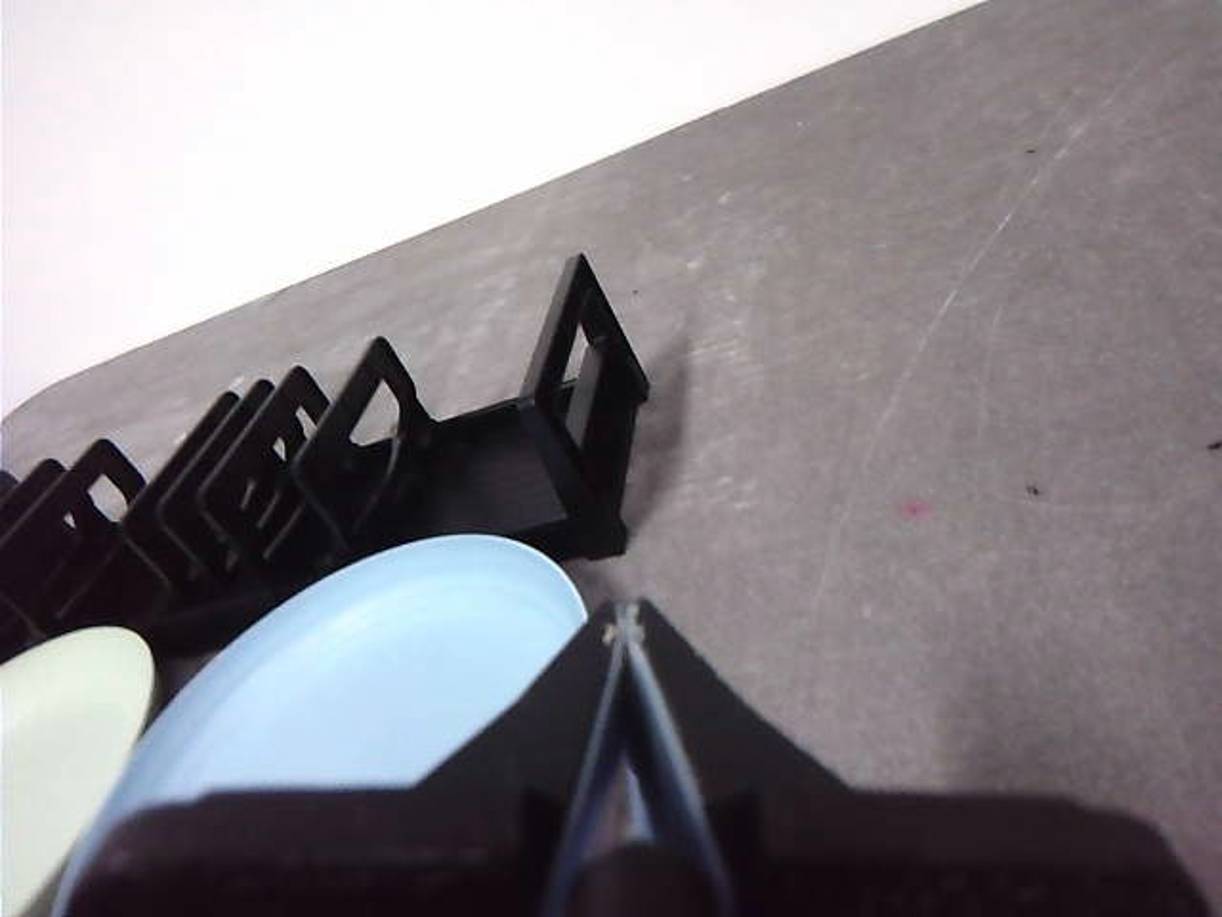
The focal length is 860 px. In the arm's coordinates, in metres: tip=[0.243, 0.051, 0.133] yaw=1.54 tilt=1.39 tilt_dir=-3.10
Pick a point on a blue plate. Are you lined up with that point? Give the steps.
Blue plate: at (363, 698)
Spot straight below the gripper: below the picture
Offset right in the picture: about -0.152 m
Offset up in the picture: about 0.128 m
Picture right, in the arm's axes = (cos(yaw), sin(yaw)) = (cos(1.54), sin(1.54)) = (0.031, 1.000)
Picture up, in the arm's axes = (-sin(yaw), cos(yaw)) = (-1.000, 0.031)
Move = offset right * picture right + offset up * picture up = -0.152 * (0.031, 1.000) + 0.128 * (-1.000, 0.031) = (-0.133, -0.148) m
New position = tip + move = (0.243, 0.051) + (-0.133, -0.148) = (0.110, -0.097) m
Length of the move = sqrt((-0.133)^2 + (-0.148)^2) = 0.199 m
Lined up (within 0.02 m)? 0.199 >= 0.02, so no
